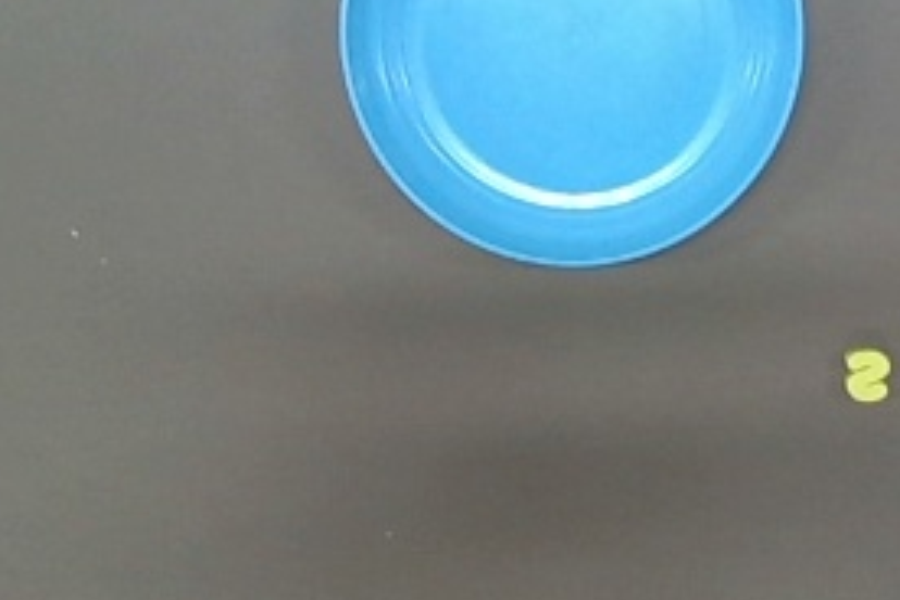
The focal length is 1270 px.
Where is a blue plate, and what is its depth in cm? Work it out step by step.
Location: (572, 30)
Edge pixels: (340, 34), (803, 34)
Size in the image = 803 − 340 = 463 px
Physical size ≈ 19.8 cm
Depth = focal length × physical size ÷ size in the image = 1270 × 19.8 ÷ 463 = 54.3 cm
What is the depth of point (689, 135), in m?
0.56
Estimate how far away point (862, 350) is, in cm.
58.5
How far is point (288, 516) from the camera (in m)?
0.60
